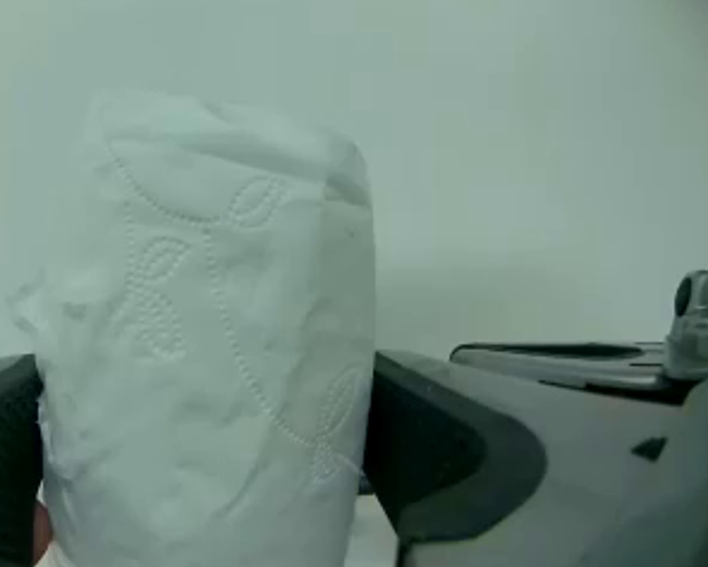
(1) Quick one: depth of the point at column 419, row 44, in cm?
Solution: 43.5
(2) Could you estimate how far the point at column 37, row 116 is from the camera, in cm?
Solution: 26.5
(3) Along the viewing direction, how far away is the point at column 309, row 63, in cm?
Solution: 37.9
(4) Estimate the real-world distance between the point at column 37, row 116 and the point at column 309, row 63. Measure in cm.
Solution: 33.8
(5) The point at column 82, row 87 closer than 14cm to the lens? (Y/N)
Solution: N
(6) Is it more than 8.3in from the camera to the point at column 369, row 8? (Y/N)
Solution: Y
